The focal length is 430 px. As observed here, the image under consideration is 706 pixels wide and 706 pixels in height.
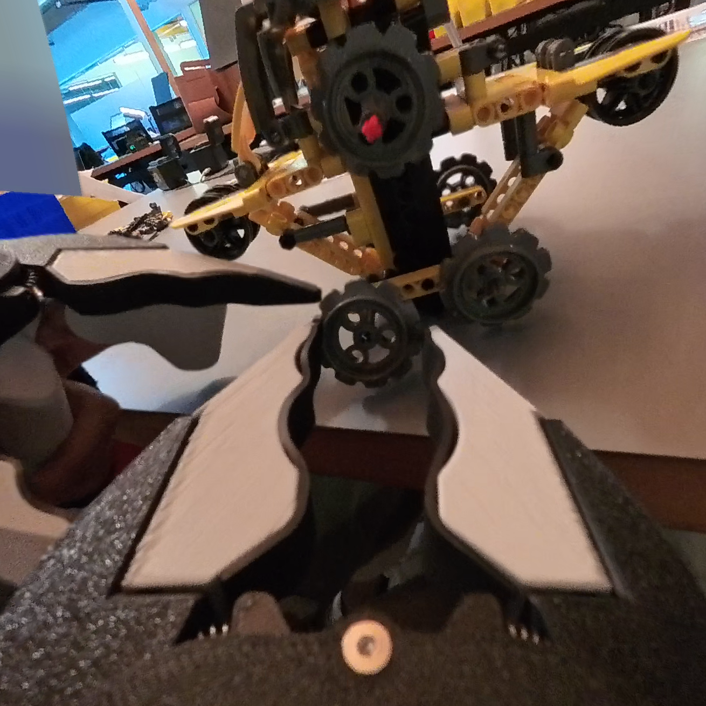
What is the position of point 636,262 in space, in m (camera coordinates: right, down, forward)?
(0.116, -0.036, 0.172)

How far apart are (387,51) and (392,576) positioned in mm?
215

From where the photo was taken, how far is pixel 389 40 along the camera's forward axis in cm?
12.5

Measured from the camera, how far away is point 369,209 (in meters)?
0.175

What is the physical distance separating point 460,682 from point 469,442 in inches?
1.77

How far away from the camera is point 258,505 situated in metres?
0.074

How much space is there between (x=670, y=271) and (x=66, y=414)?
246 mm

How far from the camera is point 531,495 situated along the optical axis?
0.074 m

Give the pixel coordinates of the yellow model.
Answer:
(419,167)

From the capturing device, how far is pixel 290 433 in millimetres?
98

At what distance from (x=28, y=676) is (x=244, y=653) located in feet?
0.089

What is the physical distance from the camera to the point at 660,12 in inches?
60.28

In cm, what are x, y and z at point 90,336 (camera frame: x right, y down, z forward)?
(-10.9, -0.6, 18.9)

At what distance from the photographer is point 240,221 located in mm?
192

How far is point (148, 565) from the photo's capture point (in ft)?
0.215
